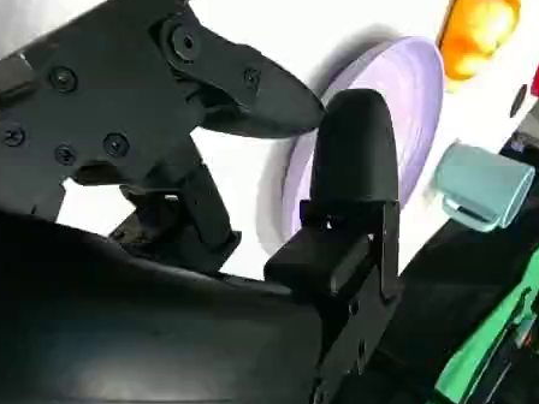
> Which way should the camera pan to push the mug further from the centre of the view, left or right?
Left
> If you stood beside the camera facing the same way as the lens, which side is the mug on, left or right?
Right
